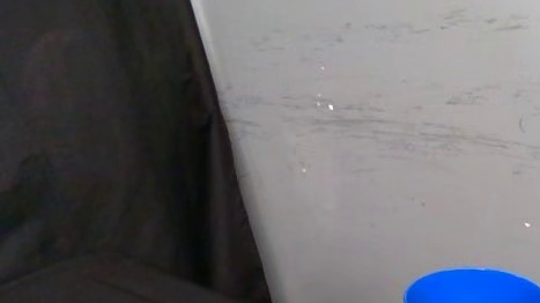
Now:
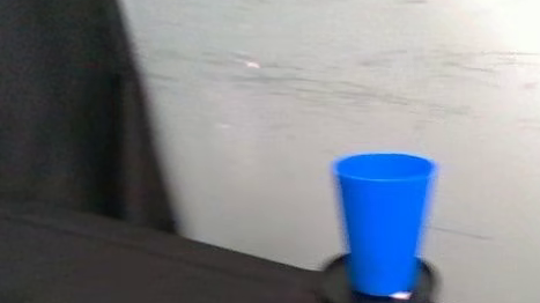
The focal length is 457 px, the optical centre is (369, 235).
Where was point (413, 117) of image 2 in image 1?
[510, 161]
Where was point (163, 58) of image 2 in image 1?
[246, 103]
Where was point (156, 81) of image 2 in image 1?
[242, 126]
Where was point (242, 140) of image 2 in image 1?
[323, 185]
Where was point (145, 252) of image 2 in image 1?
out of view
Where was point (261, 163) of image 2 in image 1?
[343, 209]
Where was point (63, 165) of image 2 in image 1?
[153, 218]
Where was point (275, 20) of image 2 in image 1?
[353, 59]
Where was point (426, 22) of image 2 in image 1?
[524, 51]
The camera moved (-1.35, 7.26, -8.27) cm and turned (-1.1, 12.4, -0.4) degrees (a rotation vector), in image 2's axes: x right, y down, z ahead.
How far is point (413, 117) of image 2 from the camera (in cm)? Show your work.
In image 1: (510, 161)
Lens distortion: small
Without the rotation = (510, 161) rotated by (1.1, -12.4, 0.4) degrees = (408, 156)
Shift in y = 156 - 117 = 39 px
Pixels from centre = 156 - 235 = -79 px
Depth = (focal length · move down - pixels from centre · move ahead) / shift = (457 · 7.26 - (-79) · (-8.27)) / 39 = (3317.82 - 653.33) / 39 = 2664.49 / 39 = 68.3 cm
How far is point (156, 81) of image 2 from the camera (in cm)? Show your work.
In image 1: (242, 126)
Lens distortion: small
Without the rotation = (242, 126) rotated by (1.1, -12.4, 0.4) degrees = (127, 105)
Shift in x = 127 - 156 = -29 px
Pixels from centre = 127 - 369 = -242 px
Depth = (focal length · move right - pixels from centre · move ahead) / shift = (457 · (-1.35) - (-242) · (-8.27)) / (-29) = (-616.95 - 2001.34) / (-29) = -2618.29 / (-29) = 90.3 cm
